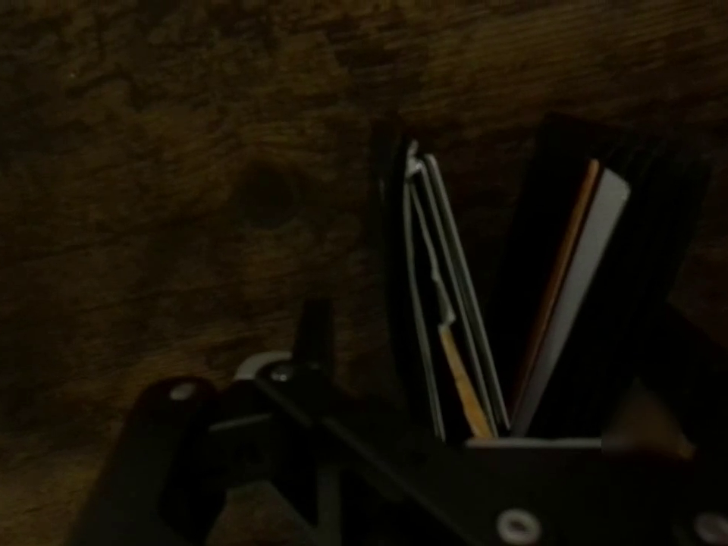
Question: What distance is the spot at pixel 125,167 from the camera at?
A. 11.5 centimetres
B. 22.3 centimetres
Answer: B.

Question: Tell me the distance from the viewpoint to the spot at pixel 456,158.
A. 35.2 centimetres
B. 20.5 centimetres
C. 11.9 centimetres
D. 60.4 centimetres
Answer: B.

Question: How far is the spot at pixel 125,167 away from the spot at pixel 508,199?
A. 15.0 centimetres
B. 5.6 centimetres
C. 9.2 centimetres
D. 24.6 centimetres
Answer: A.

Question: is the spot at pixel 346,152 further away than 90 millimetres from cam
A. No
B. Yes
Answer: B.

